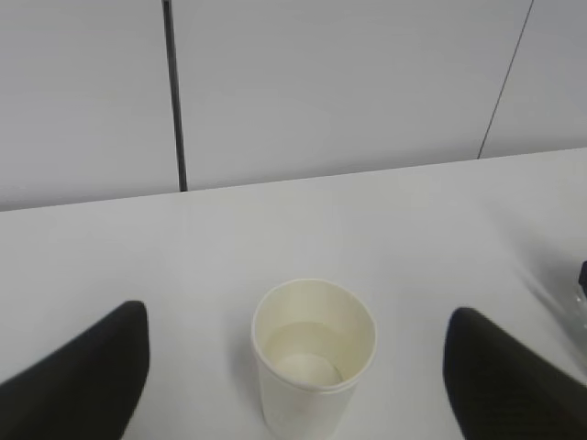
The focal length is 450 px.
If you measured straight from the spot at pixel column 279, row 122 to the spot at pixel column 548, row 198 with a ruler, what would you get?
~312 mm

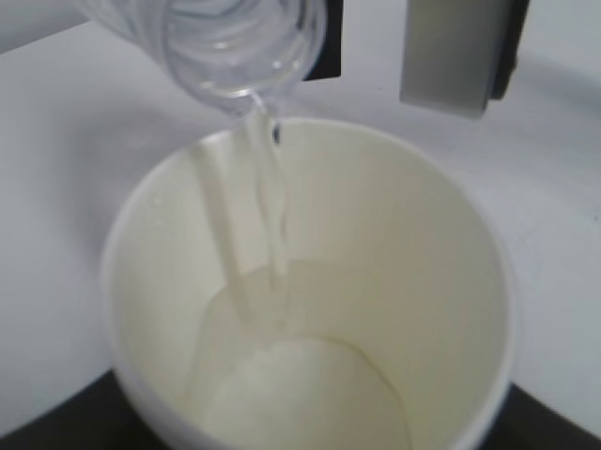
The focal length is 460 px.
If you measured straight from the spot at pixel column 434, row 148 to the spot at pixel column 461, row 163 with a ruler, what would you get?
~21 mm

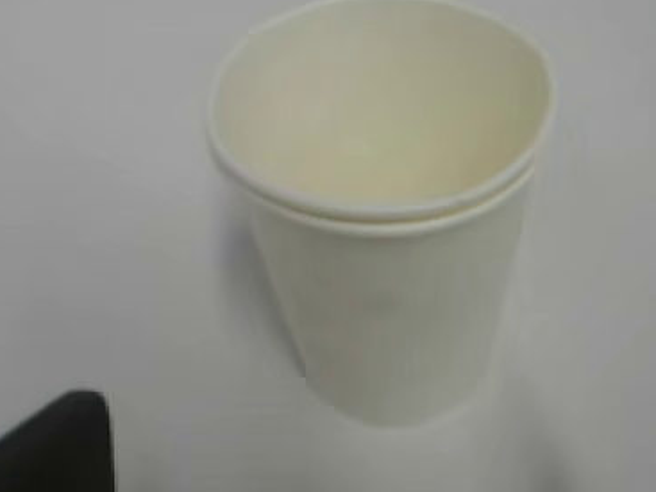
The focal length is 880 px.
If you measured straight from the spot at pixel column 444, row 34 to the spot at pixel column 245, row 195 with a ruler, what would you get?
~63 mm

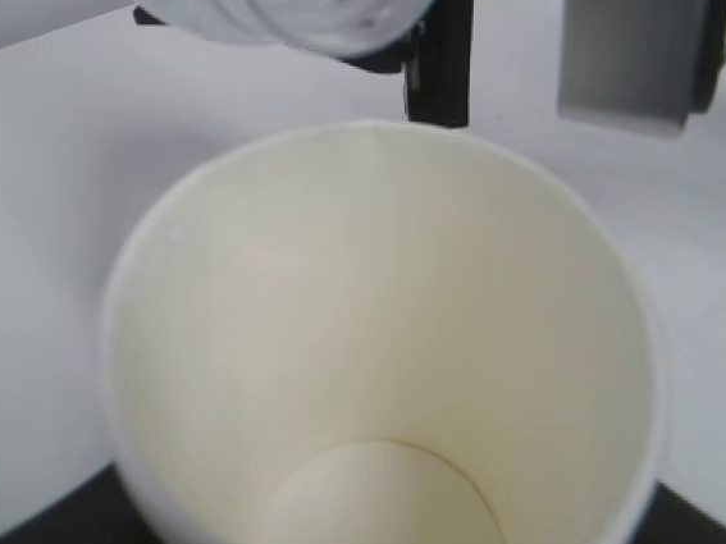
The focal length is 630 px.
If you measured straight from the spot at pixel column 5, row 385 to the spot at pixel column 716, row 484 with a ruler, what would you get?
~246 mm

